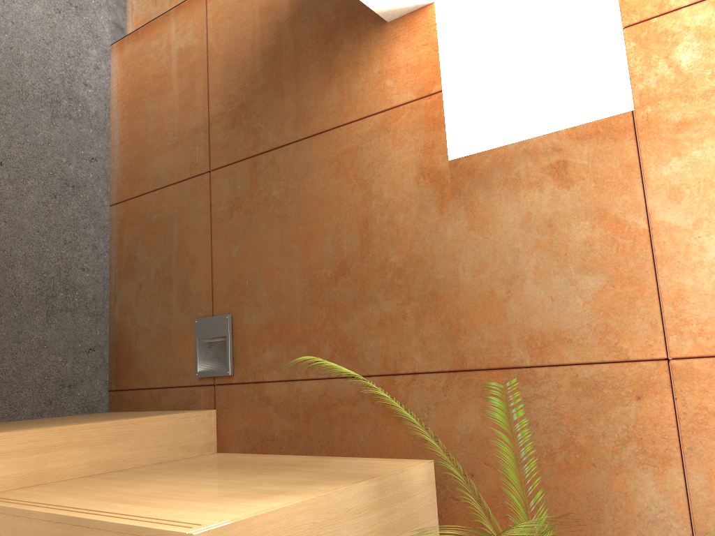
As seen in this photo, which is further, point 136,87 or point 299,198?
point 136,87

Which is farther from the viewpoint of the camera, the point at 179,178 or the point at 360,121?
the point at 179,178

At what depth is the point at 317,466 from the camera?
2064 mm

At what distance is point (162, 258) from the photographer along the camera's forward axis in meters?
3.00

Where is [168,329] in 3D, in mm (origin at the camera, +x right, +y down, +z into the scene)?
(-889, 288, 2916)

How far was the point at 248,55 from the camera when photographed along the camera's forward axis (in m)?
2.79

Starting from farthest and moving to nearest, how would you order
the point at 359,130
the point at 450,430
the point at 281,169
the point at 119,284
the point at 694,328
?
the point at 119,284
the point at 281,169
the point at 359,130
the point at 450,430
the point at 694,328

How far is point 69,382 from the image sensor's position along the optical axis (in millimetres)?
2986

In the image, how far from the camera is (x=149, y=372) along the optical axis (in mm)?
2969

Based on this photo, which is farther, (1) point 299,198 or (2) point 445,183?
(1) point 299,198

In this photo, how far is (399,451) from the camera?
2126 mm

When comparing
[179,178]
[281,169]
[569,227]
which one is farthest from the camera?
[179,178]

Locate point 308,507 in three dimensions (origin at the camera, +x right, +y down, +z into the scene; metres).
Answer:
(-0.12, 0.59, 1.53)

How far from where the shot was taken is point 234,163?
2765 millimetres

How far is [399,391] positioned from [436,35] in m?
1.27

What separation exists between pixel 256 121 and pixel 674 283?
179 cm

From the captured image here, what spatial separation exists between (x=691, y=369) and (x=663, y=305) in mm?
182

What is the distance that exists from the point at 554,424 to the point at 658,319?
0.42 meters

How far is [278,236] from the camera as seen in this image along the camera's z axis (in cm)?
256

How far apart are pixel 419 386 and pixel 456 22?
54.5 inches

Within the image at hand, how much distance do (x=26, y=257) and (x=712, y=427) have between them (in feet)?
9.29

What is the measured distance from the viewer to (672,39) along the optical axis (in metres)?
1.75

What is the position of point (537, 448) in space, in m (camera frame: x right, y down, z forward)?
(0.54, 0.54, 1.86)
